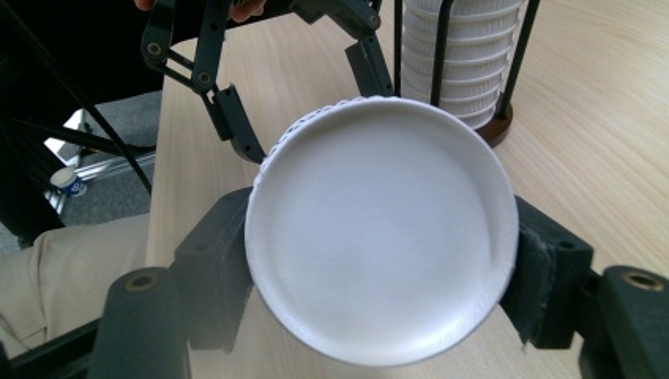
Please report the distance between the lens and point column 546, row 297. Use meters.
The camera is 0.071 m from point column 546, row 297.
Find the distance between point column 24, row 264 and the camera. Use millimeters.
Roughly 336 mm from the viewpoint.
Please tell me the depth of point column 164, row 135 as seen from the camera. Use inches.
Roughly 13.7 in from the viewpoint.
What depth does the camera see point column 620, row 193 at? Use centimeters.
It's roughly 23.5 cm from the lens.
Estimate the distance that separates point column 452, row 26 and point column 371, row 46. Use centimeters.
Somewhere around 6.2 cm.
